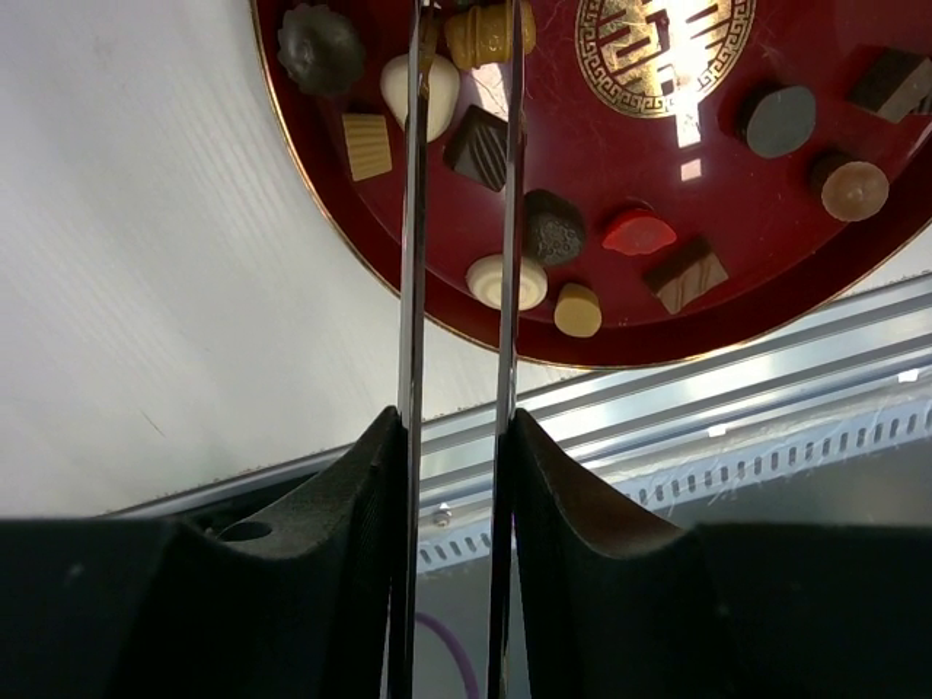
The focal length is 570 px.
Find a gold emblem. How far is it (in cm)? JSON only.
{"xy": [651, 57], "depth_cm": 22.6}
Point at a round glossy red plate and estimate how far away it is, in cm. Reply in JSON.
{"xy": [616, 144], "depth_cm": 24.5}
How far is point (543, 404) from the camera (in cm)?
33.1
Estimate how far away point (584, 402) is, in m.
0.333
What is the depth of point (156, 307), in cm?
27.5
